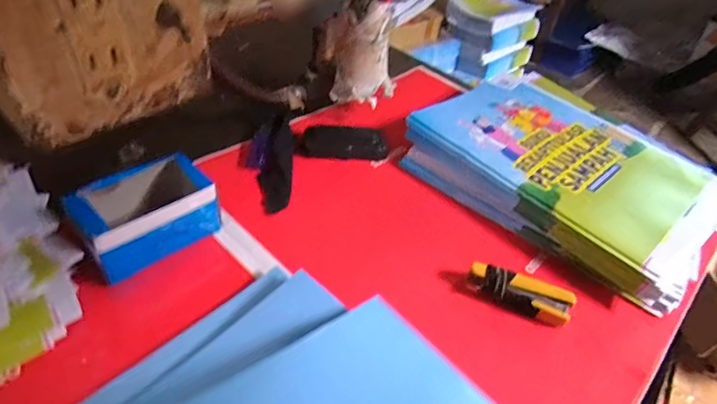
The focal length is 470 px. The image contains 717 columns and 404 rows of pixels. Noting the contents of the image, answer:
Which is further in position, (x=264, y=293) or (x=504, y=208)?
(x=504, y=208)

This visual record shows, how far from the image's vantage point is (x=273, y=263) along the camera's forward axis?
453 millimetres

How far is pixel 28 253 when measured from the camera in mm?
363

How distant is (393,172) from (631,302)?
29.3 cm

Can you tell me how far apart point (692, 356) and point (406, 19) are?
5.059 feet

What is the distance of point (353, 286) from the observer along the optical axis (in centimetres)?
46.1

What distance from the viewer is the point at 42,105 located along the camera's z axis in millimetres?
262

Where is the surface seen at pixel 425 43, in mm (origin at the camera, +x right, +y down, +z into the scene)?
(291, -684, 2013)

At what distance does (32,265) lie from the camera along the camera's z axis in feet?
1.194

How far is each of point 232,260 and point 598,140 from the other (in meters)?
0.481

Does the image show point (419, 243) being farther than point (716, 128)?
No

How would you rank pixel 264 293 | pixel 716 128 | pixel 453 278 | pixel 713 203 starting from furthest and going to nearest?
1. pixel 716 128
2. pixel 713 203
3. pixel 453 278
4. pixel 264 293

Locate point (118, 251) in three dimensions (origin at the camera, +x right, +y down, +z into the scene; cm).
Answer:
(-21.1, 4.3, 40.8)

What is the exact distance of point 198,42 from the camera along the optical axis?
313mm

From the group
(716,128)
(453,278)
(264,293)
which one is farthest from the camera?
(716,128)

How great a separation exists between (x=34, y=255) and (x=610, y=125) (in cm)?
66.2

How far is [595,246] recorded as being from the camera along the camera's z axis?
465 millimetres

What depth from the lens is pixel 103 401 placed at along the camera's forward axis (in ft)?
1.118

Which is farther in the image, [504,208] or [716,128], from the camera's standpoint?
[716,128]

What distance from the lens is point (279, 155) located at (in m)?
0.581

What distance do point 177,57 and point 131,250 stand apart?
195 mm

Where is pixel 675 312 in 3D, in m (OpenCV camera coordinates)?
(0.309, 0.107, 0.454)

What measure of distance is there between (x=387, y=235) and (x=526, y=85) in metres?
0.363
